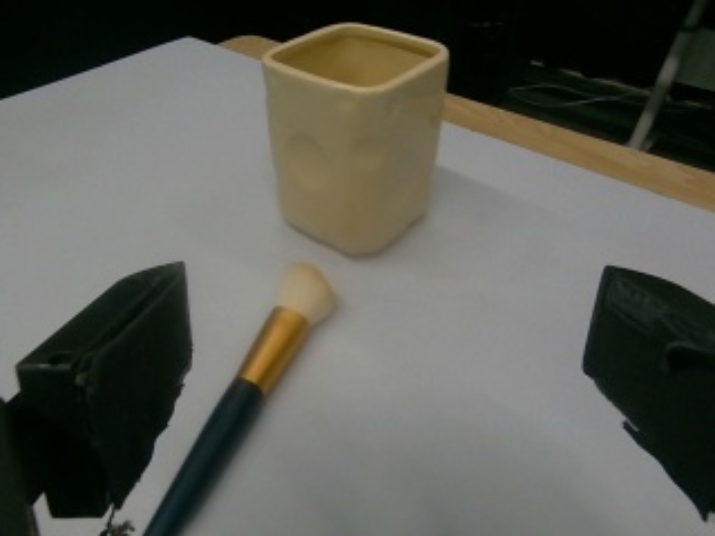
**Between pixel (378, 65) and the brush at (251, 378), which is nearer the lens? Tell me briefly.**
Closer: the brush at (251, 378)

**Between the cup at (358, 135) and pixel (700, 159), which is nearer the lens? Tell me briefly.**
Closer: the cup at (358, 135)

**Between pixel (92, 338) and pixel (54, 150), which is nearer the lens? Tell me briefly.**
Closer: pixel (92, 338)

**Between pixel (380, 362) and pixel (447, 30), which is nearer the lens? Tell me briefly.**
Closer: pixel (380, 362)

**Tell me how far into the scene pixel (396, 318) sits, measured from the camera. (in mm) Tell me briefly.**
About 270 millimeters from the camera.

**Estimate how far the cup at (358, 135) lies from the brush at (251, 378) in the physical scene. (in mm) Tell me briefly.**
Just about 127 millimeters.

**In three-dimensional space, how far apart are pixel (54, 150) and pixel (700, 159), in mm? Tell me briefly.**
It comes to 1786 millimeters.

